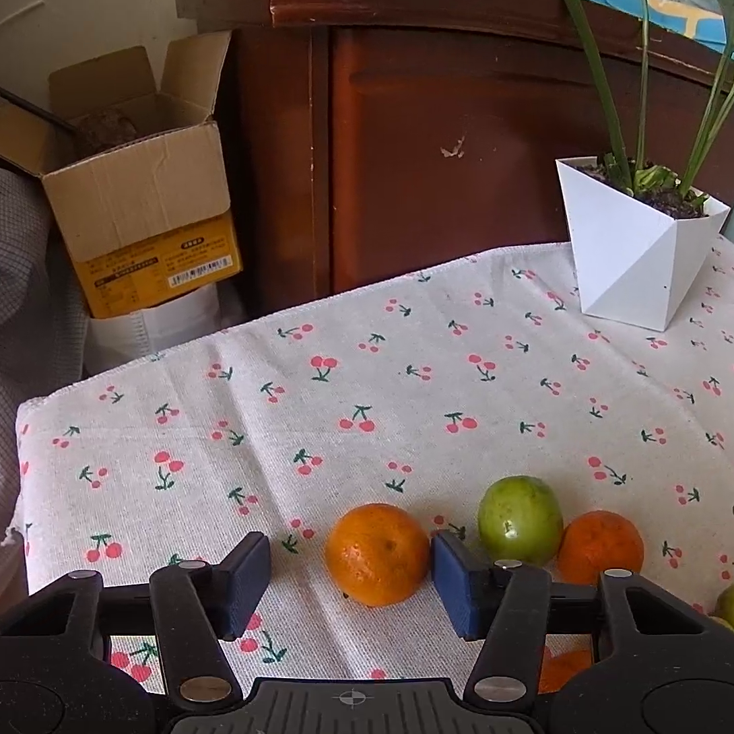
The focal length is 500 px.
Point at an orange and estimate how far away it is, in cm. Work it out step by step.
Location: (377, 553)
Edges: (331, 532), (425, 579)
Apparent size = √((425 - 331)² + (579 - 532)²) = 105 px
Physical size ≈ 3.3 cm
Distance = focal length × physical size / apparent size = 500 × 3.3 / 105 = 15.7 cm
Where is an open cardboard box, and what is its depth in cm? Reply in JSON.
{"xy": [138, 179], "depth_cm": 28.4}
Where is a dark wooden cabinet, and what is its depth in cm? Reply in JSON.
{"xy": [454, 145], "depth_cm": 22.9}
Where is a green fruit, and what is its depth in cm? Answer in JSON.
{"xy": [520, 519], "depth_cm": 15.2}
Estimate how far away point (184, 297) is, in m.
0.37
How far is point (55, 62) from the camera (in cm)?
37.3
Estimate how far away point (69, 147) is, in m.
0.40
